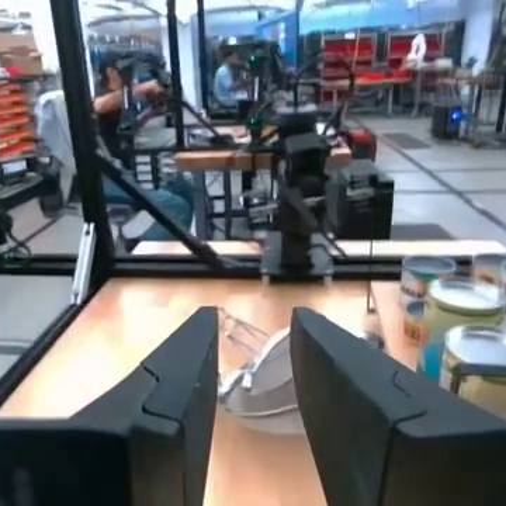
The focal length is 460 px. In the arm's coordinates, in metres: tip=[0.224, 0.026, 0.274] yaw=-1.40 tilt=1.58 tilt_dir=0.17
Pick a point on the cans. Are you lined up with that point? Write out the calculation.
Cans: pixel (505, 336)
Where the gripper would land, going straight down: below the picture
Offset right in the picture ≈ 0.211 m
Offset up in the picture ≈ 0.224 m
Picture right, in the arm's axes = (cos(yaw), sin(yaw)) = (cos(-1.40), sin(-1.40)) = (0.170, -0.985)
Picture up, in the arm's axes = (-sin(yaw), cos(yaw)) = (0.985, 0.170)
Move = offset right * picture right + offset up * picture up = 0.211 * (0.170, -0.985) + 0.224 * (0.985, 0.170) = (0.257, -0.170) m
New position = tip + move = (0.224, 0.026) + (0.257, -0.170) = (0.481, -0.144) m
Length of the move = sqrt(0.257^2 + (-0.170)^2) = 0.308 m
Lined up (within 0.02 m)? 0.308 >= 0.02, so no
